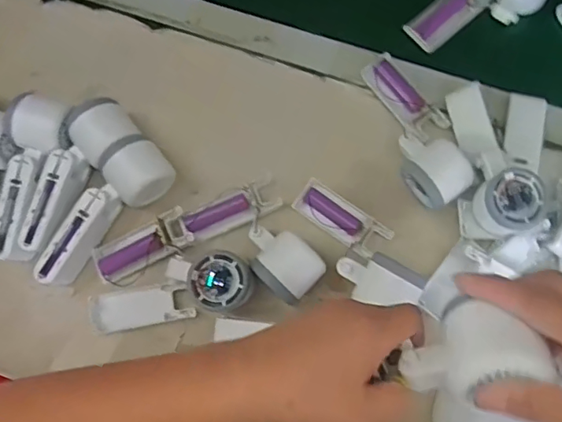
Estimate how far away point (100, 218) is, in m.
0.510
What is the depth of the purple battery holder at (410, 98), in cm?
56.8
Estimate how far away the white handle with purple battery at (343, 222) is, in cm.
55.0
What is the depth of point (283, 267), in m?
0.508
